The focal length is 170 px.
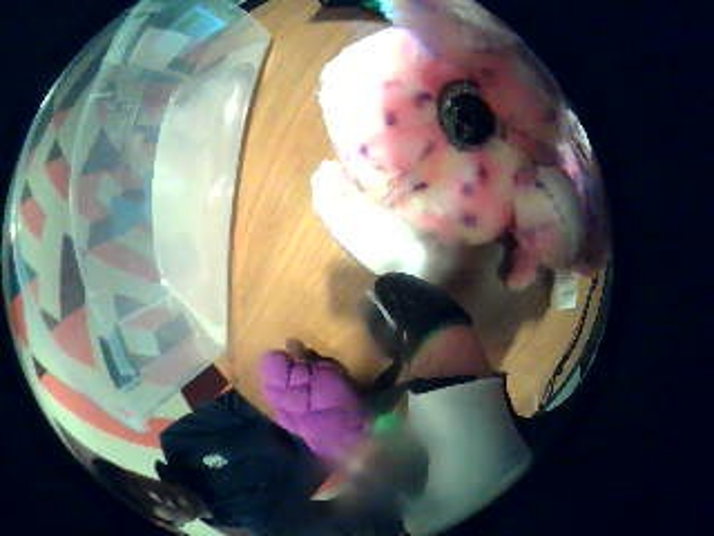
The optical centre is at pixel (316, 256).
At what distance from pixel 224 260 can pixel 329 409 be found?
15.1 cm

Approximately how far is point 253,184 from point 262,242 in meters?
0.049

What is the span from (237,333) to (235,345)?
0.028 m

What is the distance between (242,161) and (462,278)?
185 millimetres

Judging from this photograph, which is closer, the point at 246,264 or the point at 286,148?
the point at 286,148

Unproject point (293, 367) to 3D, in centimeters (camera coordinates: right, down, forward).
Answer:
(-1.6, 7.7, 10.6)

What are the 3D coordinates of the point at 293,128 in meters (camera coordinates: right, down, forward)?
(-0.017, -0.091, 0.105)

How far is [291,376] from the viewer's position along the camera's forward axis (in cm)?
10.2

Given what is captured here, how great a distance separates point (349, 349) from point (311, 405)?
2.09 inches

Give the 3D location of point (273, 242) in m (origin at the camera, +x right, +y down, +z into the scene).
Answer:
(-0.034, -0.011, 0.134)

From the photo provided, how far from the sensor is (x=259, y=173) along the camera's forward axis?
0.411 ft

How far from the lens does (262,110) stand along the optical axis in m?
0.111

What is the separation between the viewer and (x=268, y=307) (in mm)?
155

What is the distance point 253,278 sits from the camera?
6.11 inches

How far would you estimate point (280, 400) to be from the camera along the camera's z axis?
9.2 cm

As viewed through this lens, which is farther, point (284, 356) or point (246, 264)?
point (246, 264)

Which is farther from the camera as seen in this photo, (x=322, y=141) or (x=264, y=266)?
(x=264, y=266)

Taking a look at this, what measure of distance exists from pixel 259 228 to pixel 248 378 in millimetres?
238

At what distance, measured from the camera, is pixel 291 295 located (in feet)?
0.458

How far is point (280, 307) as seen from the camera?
0.488ft

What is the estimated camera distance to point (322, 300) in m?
0.128
